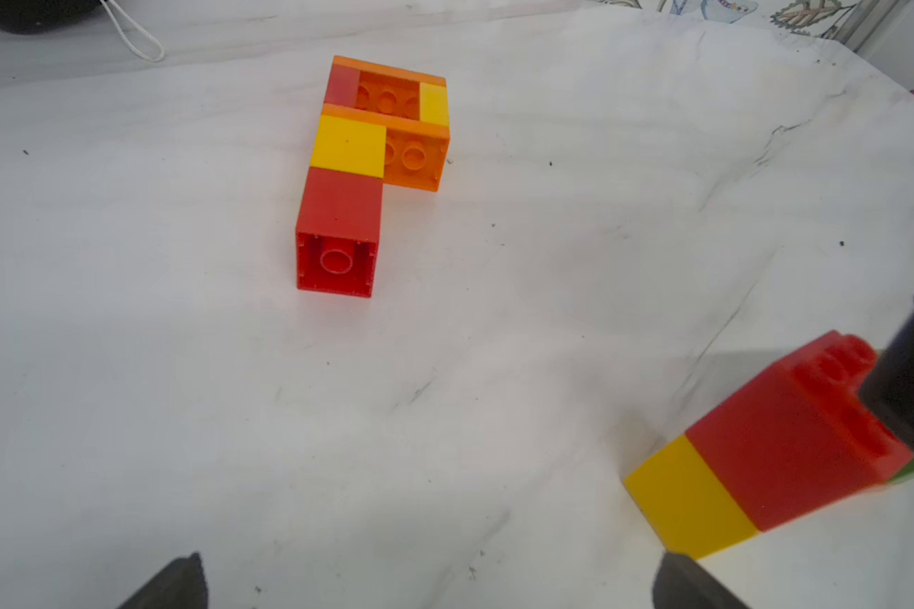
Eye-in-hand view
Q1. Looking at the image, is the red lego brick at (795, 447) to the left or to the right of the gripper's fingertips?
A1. Right

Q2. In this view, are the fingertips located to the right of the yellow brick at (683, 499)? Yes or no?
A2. No

